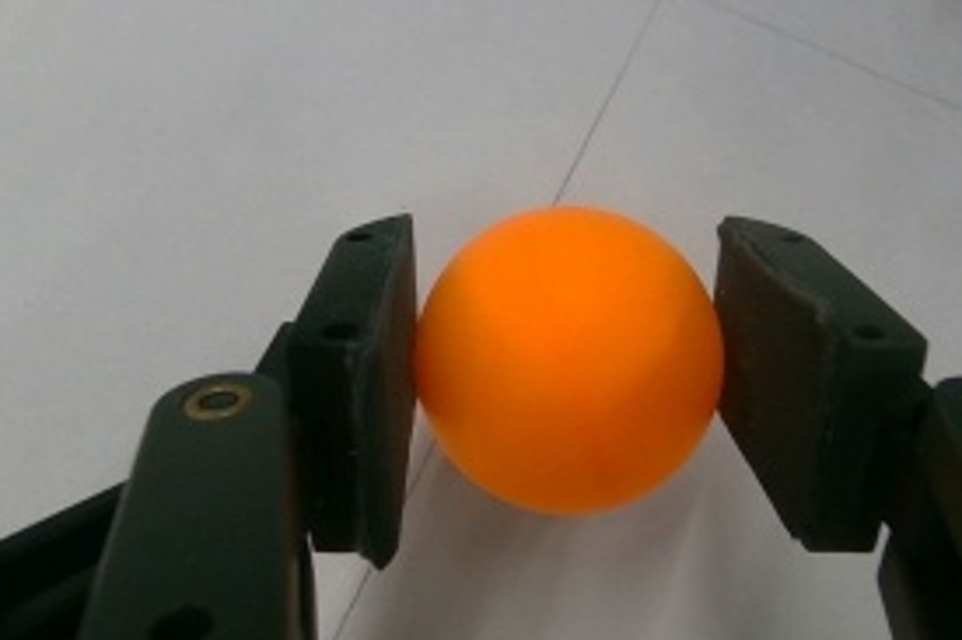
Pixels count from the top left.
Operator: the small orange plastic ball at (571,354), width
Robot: About 0.040 m.
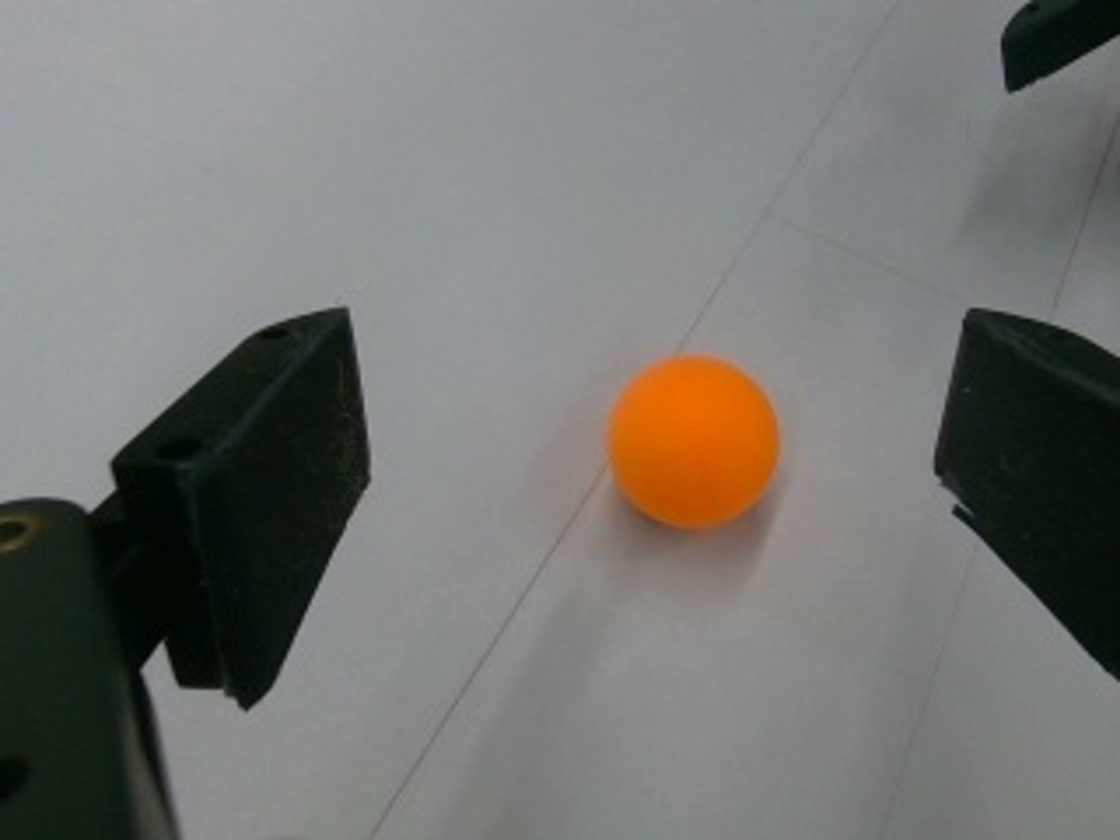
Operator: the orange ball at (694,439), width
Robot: About 0.038 m.
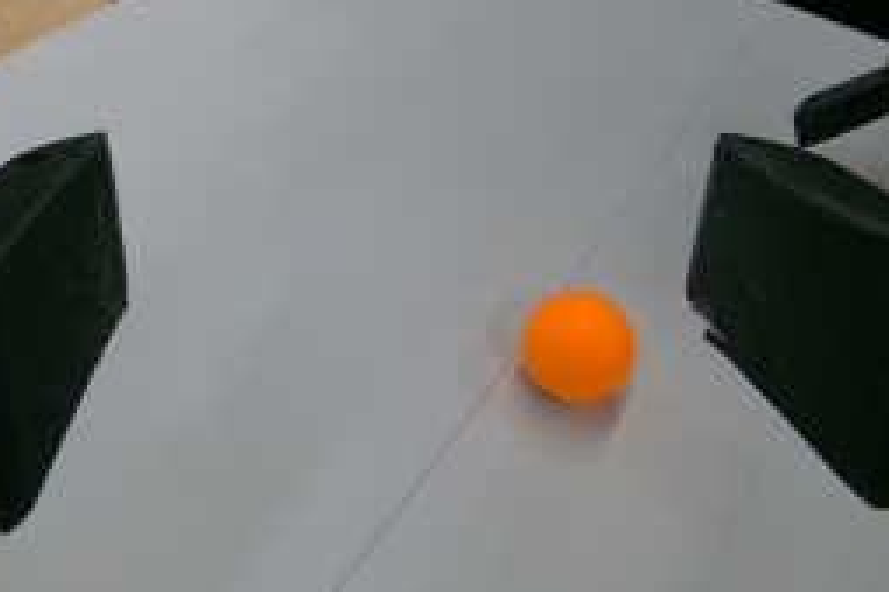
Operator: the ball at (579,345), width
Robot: About 0.039 m.
